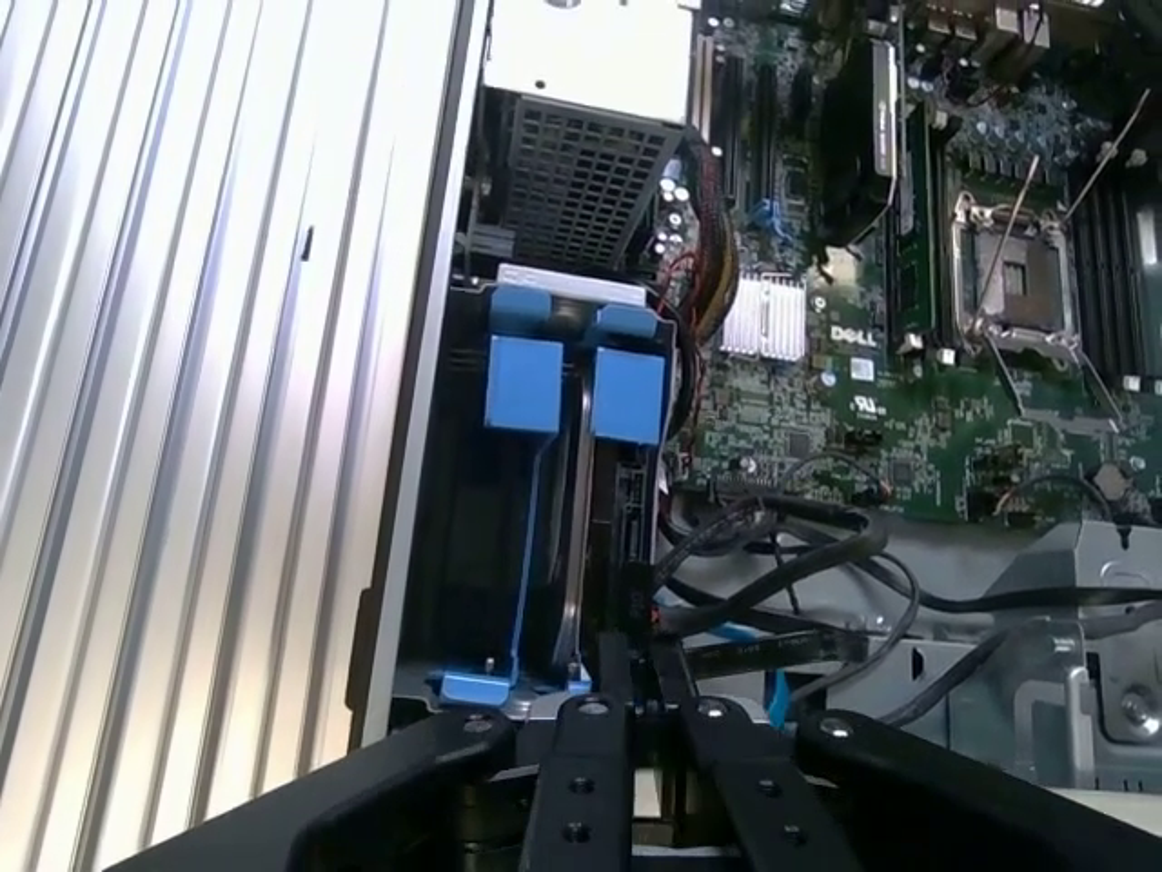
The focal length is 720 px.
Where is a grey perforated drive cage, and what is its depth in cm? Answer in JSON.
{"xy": [587, 168], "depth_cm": 24.0}
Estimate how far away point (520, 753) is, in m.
0.10
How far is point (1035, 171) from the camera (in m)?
0.42
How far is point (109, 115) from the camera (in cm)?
35.3
